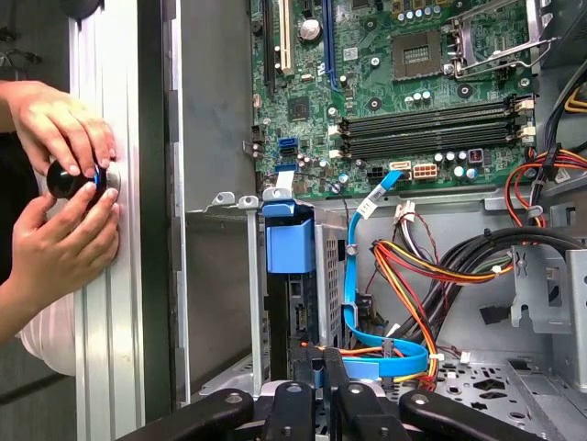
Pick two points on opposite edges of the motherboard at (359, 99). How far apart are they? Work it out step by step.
Physical span ≈ 24.8 cm
Edge pixels: (253, 99), (533, 99)
Apparent span = 533 − 253 = 280 px
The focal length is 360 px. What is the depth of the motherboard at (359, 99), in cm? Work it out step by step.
Depth = focal length × physical span ÷ apparent span = 360 × 24.8 ÷ 280 = 31.9 cm
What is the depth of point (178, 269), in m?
0.216
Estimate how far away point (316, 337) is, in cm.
21.2
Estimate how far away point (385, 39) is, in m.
0.335
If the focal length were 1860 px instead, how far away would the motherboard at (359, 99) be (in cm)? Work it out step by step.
Depth = focal length × physical span ÷ apparent span = 1860 × 24.8 ÷ 280 = 164.7 cm
